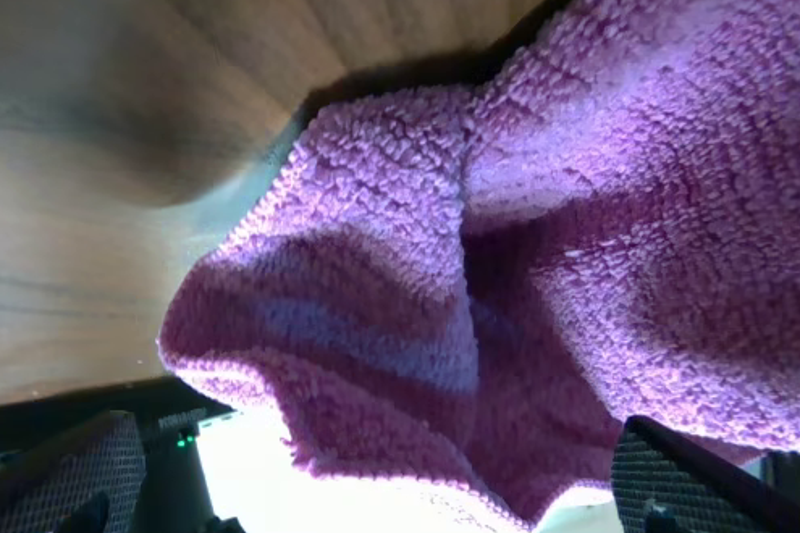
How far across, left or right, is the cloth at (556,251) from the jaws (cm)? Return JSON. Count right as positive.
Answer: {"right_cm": 4.0}
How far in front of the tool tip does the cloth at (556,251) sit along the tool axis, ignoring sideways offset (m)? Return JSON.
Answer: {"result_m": 0.031}
